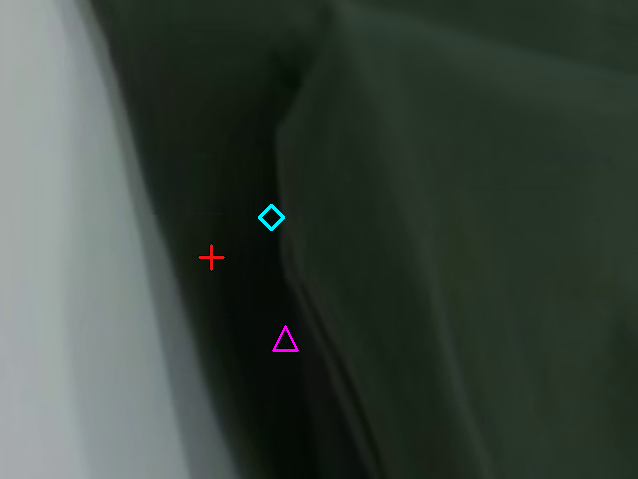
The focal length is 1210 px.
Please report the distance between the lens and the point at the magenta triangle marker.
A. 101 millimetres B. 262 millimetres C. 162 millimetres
B
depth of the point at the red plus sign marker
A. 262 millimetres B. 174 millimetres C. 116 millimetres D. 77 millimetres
A
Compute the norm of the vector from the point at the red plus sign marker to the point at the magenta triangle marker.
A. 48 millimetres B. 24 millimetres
B
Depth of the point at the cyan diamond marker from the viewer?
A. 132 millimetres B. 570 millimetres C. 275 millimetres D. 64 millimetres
C
